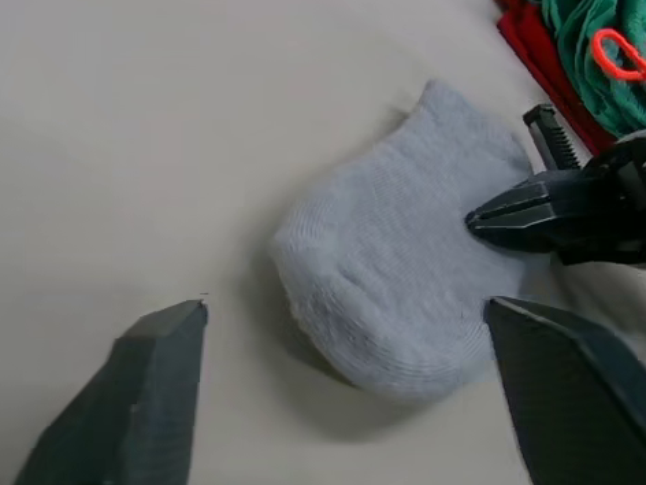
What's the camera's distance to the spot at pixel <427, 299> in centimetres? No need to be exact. About 16 centimeters
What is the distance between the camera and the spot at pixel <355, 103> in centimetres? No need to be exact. About 21 centimeters
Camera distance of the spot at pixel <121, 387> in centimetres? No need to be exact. About 6 centimeters
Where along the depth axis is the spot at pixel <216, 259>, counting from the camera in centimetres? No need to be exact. About 14 centimeters
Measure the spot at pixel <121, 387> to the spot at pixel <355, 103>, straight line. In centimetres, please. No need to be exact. About 16 centimeters
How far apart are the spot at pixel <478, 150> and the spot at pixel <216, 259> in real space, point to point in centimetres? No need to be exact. About 15 centimeters
